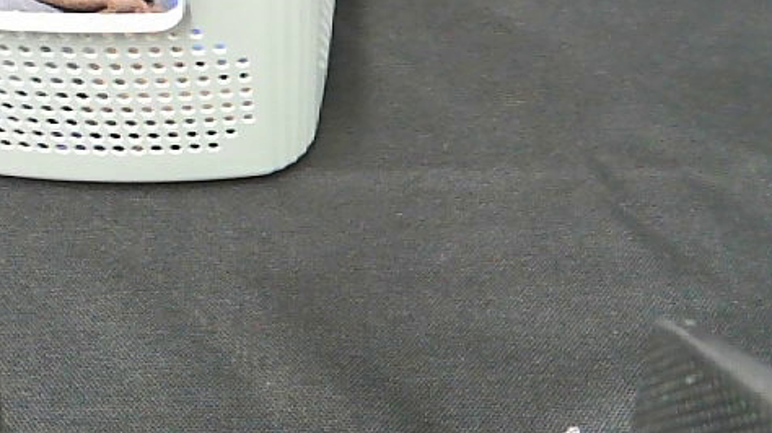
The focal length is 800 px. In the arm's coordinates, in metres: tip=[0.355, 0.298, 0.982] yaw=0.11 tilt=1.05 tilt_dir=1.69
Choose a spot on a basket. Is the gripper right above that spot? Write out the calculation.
Basket: pixel (111, 90)
Where the gripper would land: below the picture
Offset right in the picture ≈ -0.103 m
Offset up in the picture ≈ 0.233 m
Picture right, in the arm's axes = (cos(yaw), sin(yaw)) = (cos(0.11), sin(0.11)) = (0.994, 0.110)
Picture up, in the arm's axes = (-sin(yaw), cos(yaw)) = (-0.110, 0.994)
Move = offset right · picture right + offset up · picture up = -0.103 · (0.994, 0.110) + 0.233 · (-0.110, 0.994) = (-0.128, 0.220) m
Goal = tip + move = (0.355, 0.298) + (-0.128, 0.220) = (0.227, 0.518) m
Length of the move = √((-0.128)² + 0.220²) = 0.255 m
Lined up (within 0.02 m)? 0.255 ≥ 0.02, so no
